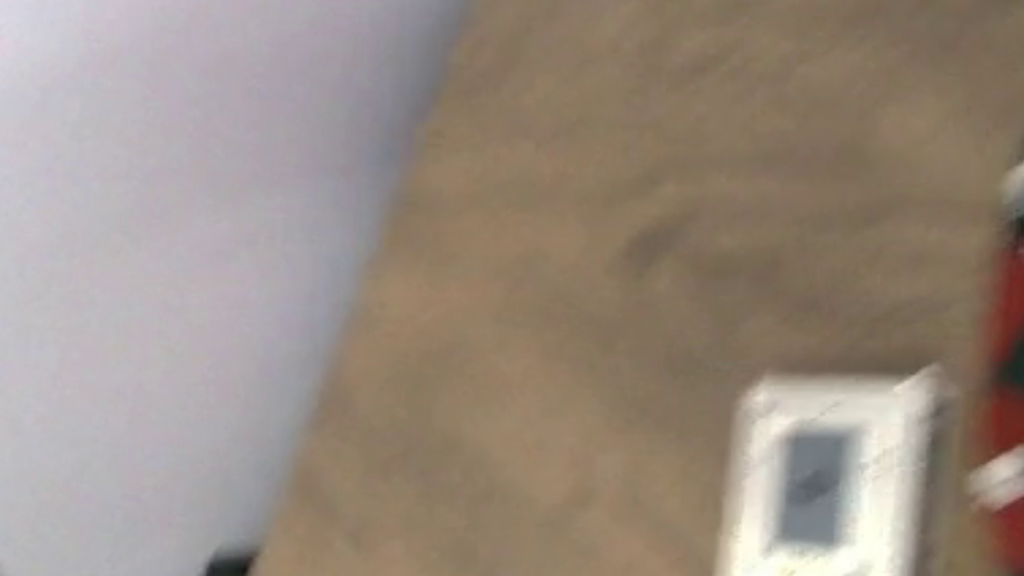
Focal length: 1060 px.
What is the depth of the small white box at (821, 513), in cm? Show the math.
Actual span: about 6.7 cm
Endpoints: (725, 501), (927, 528)
Apparent span = sqrt((927 - 725)^2 + (528 - 501)^2) = 204 px
Distance = focal length * actual span / apparent span = 1060 * 6.7 / 204 = 34.8 cm
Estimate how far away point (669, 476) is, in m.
0.414
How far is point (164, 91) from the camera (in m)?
0.592
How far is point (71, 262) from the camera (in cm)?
60.1
